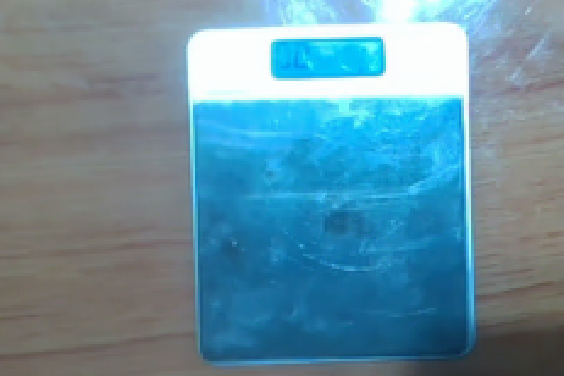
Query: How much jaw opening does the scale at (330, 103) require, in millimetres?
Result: 103 millimetres
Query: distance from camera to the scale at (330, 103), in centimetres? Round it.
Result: 41 centimetres
